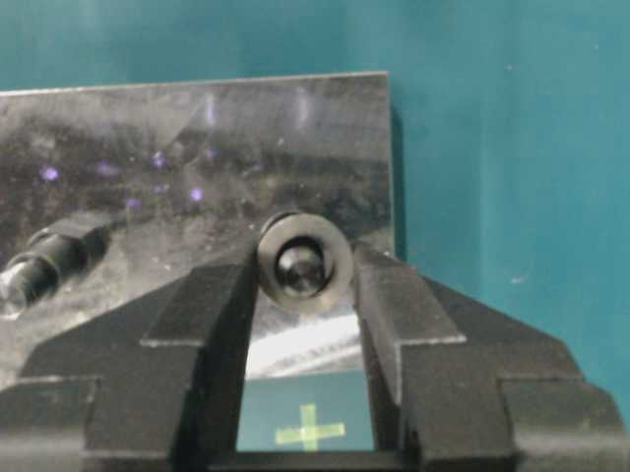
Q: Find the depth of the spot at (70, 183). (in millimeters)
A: Around 196mm.
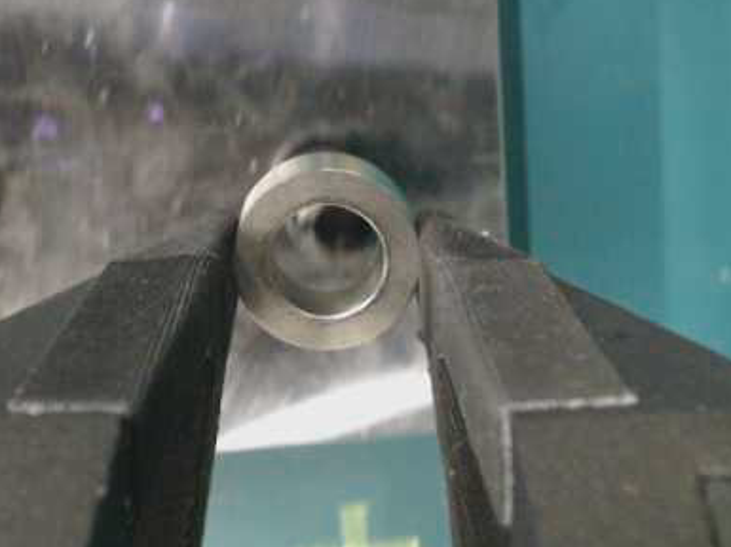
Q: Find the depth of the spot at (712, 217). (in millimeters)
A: Around 260mm.
